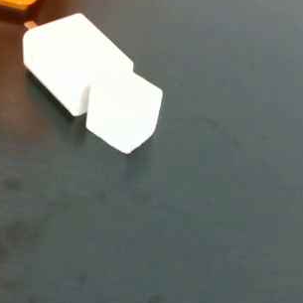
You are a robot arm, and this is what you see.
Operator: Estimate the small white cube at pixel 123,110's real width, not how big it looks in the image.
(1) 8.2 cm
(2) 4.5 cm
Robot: (2) 4.5 cm
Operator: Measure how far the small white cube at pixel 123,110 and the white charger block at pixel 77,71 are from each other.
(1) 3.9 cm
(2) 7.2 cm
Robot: (1) 3.9 cm
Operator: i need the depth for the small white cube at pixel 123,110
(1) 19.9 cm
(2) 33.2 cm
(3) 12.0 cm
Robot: (2) 33.2 cm
